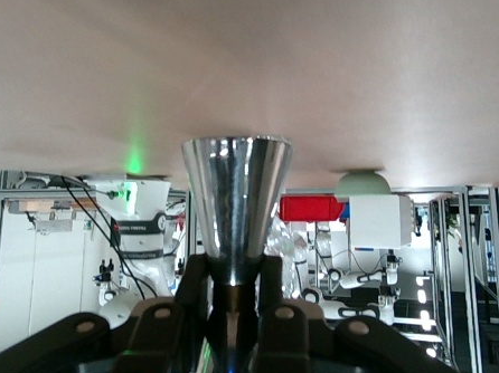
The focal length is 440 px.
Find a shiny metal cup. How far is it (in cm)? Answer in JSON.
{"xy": [236, 173], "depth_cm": 14.1}
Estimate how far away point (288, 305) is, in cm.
12.1
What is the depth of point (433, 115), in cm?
40.9
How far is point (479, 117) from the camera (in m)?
0.423
